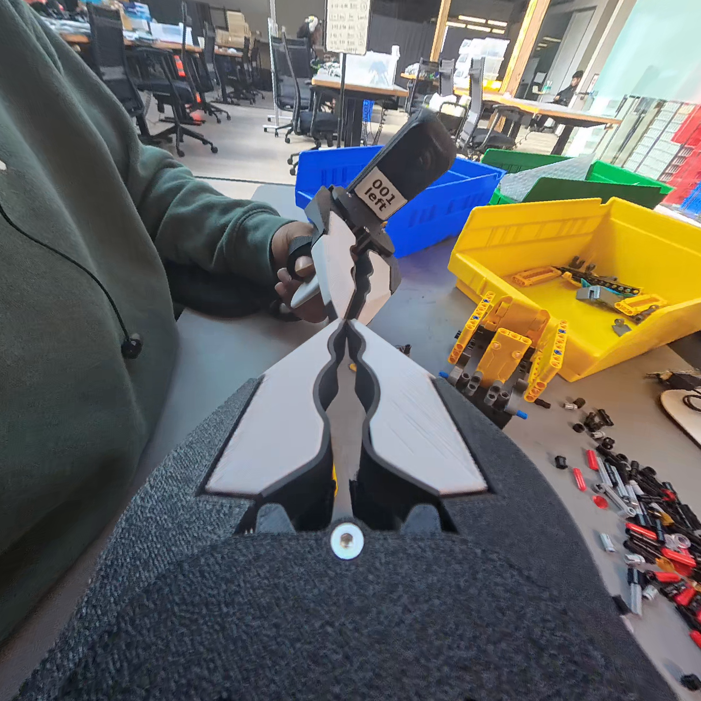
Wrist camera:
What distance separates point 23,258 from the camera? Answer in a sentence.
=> Relative to the camera, point 23,258 sits at a depth of 15.3 cm.
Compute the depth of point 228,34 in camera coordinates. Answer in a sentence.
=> Point 228,34 has a depth from the camera of 467.5 cm.
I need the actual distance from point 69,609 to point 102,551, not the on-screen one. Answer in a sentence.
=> Measured in 3D, the distance from point 69,609 to point 102,551 is 2.5 cm.
